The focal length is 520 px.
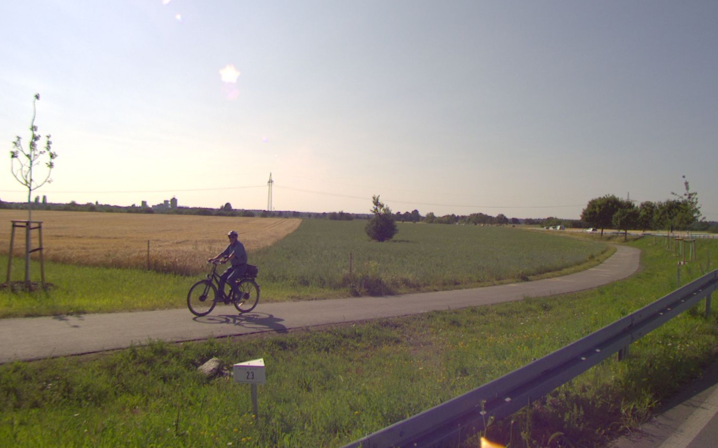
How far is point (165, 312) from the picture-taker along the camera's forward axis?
10.5 m

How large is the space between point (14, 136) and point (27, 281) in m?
3.73

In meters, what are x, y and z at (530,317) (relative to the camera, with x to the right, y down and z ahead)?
(4.40, 2.30, 13.73)

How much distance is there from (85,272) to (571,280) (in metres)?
22.3

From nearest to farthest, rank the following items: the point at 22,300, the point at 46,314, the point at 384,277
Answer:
the point at 46,314, the point at 22,300, the point at 384,277

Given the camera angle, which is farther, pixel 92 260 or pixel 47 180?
pixel 92 260

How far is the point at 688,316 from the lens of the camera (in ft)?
27.1

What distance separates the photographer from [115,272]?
56.0 feet

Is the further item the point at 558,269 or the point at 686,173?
the point at 686,173

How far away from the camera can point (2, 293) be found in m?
12.2

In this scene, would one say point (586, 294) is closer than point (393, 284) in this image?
No

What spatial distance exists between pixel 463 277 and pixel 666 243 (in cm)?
6700

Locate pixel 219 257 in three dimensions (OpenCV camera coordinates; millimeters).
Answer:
(-2991, 704, 10928)

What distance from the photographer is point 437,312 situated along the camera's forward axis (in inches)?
490

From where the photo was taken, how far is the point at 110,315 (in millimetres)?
9750

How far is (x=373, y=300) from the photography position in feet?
48.1

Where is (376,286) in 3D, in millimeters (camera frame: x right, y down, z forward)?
(544, 1938, 16896)

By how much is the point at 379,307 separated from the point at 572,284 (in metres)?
14.3

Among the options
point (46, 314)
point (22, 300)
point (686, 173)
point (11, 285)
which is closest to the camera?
point (46, 314)

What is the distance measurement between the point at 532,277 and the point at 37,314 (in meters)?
22.9

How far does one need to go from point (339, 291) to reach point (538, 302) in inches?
234

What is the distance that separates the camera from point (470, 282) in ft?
73.8

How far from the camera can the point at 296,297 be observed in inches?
559
